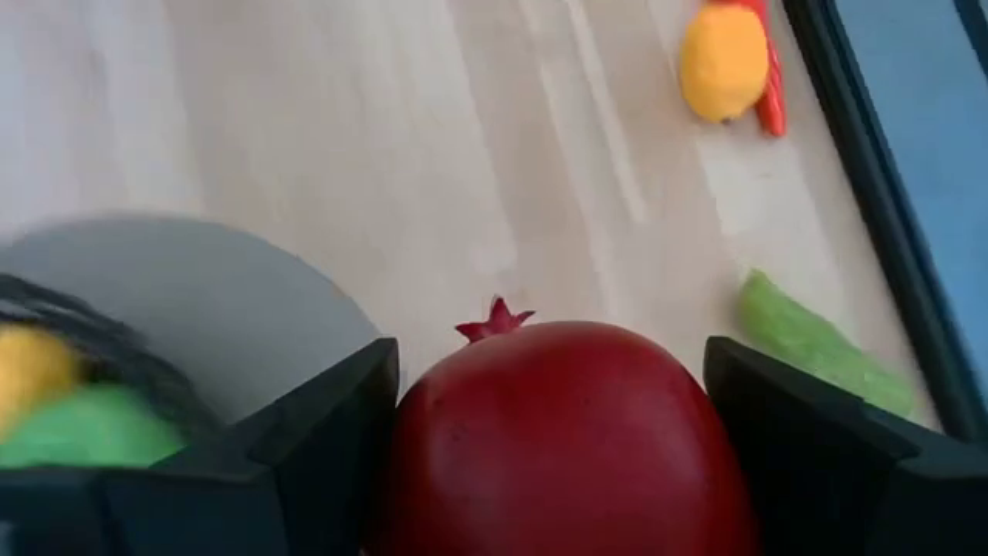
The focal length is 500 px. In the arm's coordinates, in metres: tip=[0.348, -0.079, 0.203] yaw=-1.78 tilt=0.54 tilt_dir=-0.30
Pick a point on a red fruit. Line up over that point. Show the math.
Red fruit: at (564, 440)
Spot straight below the gripper: (540, 361)
Offset right in the image: about -0.001 m
Offset up in the image: about -0.013 m
Image right, in the arm's axes = (cos(yaw), sin(yaw)) = (cos(-1.78), sin(-1.78)) = (-0.208, -0.978)
Image up, in the arm's axes = (-sin(yaw), cos(yaw)) = (0.978, -0.208)
Move = offset right * image right + offset up * image up = -0.001 * (-0.208, -0.978) + (-0.013) * (0.978, -0.208) = (-0.013, 0.004) m
Target = tip + move = (0.348, -0.079) + (-0.013, 0.004) = (0.335, -0.075) m
Length of the move = sqrt((-0.013)^2 + 0.004^2) = 0.014 m
Lined up already (within 0.02 m)? 0.014 < 0.02, so yes
